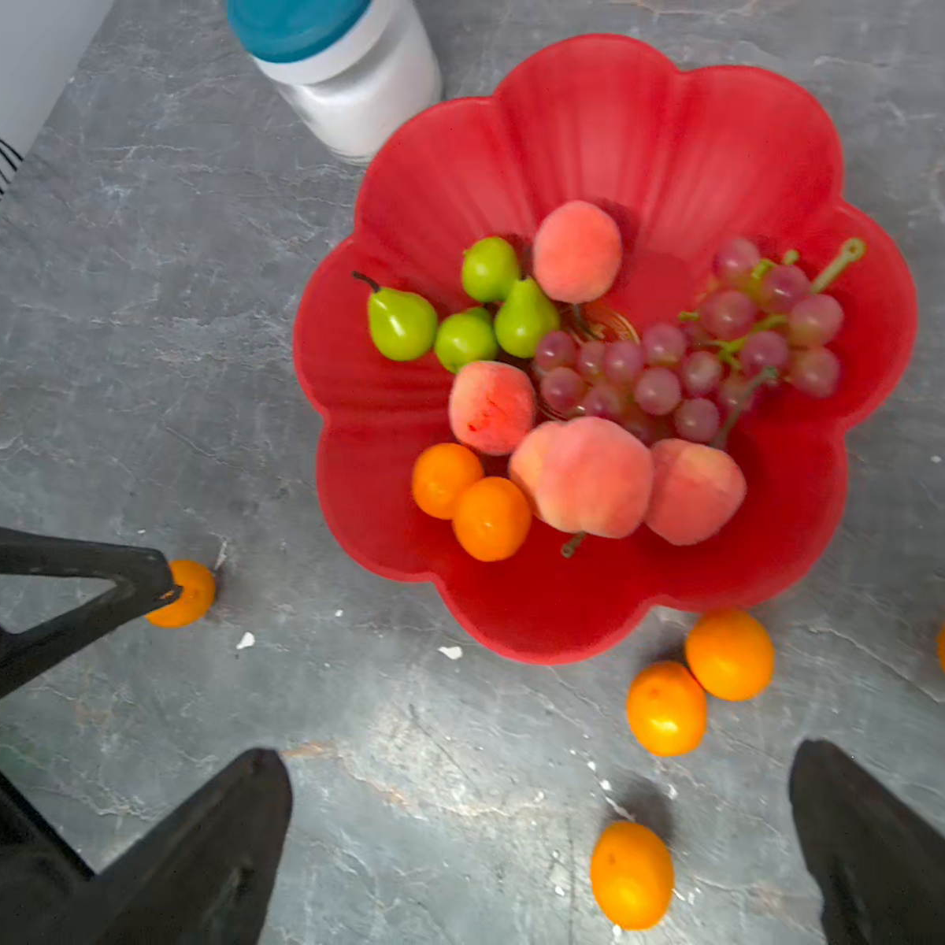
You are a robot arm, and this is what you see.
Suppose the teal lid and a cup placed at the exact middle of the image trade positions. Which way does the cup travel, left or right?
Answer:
left
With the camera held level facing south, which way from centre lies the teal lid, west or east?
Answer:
east
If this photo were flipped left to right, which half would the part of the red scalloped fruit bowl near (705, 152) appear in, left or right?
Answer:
left
